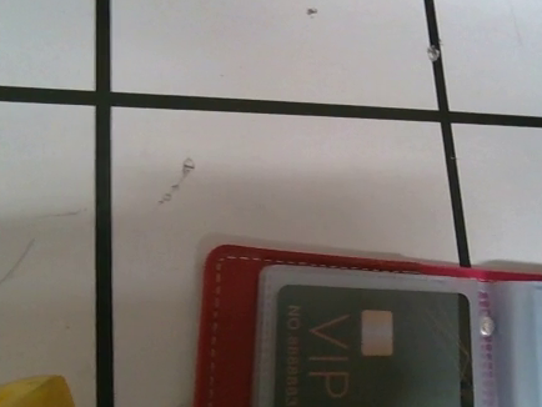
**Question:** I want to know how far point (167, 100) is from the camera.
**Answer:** 13.2 cm from the camera.

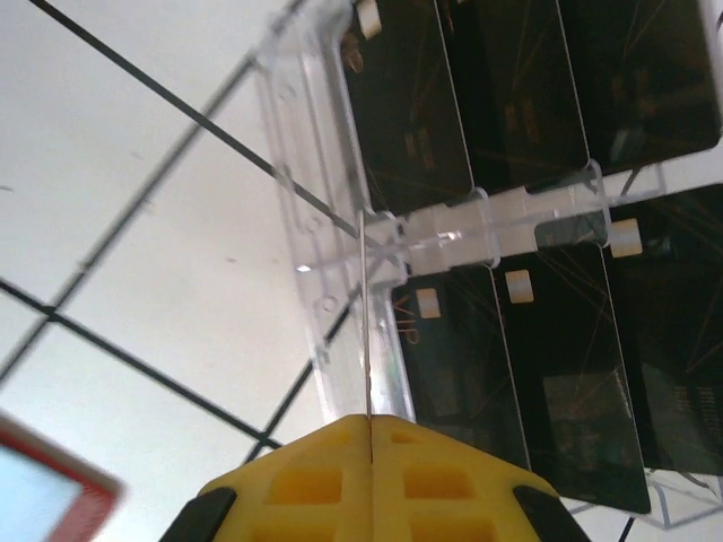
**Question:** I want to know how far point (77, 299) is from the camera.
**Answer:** 17.7 cm from the camera.

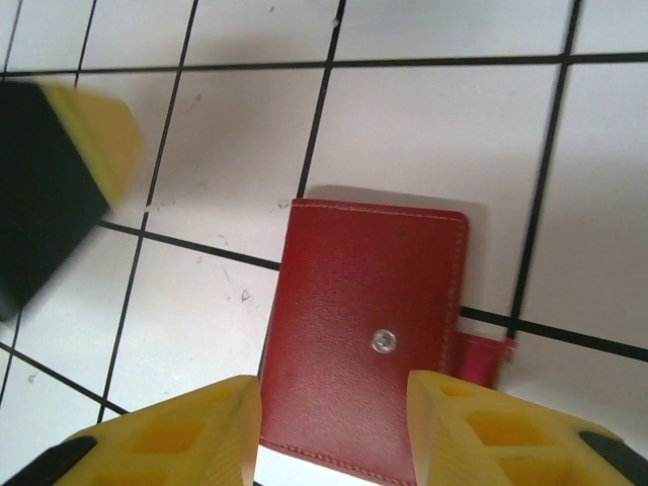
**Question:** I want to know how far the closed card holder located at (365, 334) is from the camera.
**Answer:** 15.4 cm from the camera.

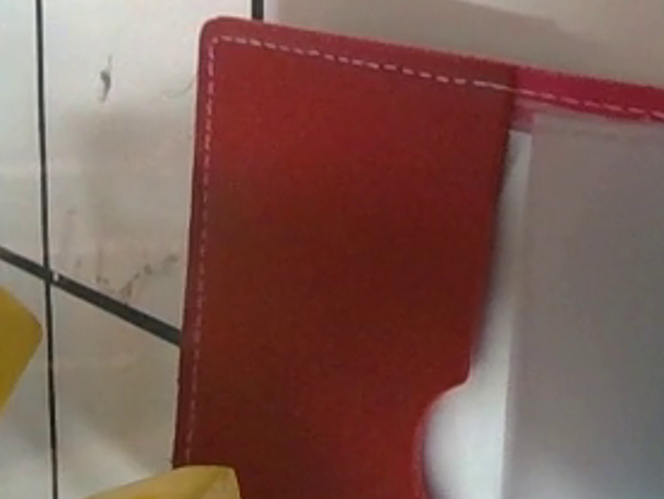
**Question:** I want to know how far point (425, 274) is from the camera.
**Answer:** 12.9 cm from the camera.

